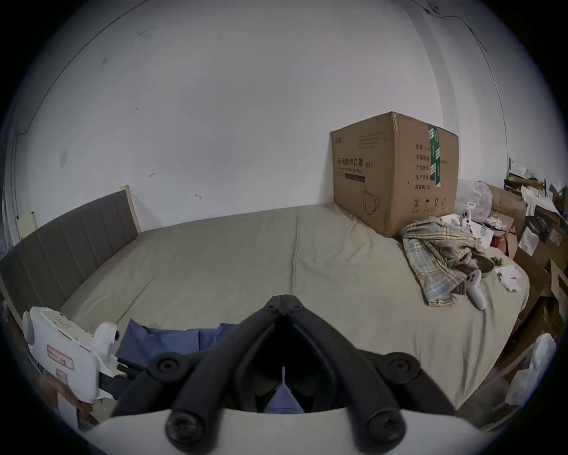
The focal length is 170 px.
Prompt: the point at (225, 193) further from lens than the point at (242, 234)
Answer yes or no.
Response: Yes

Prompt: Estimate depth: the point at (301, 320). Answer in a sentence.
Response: The z-distance from the camera to the point at (301, 320) is 7.8 cm.

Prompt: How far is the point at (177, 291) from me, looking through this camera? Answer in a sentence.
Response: The range from the camera to the point at (177, 291) is 41.1 cm.

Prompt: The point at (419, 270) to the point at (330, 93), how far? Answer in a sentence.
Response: The point at (419, 270) and the point at (330, 93) sit about 113.1 cm from each other.

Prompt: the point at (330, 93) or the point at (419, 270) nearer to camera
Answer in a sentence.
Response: Between the point at (330, 93) and the point at (419, 270), the lens is nearest to the point at (419, 270).

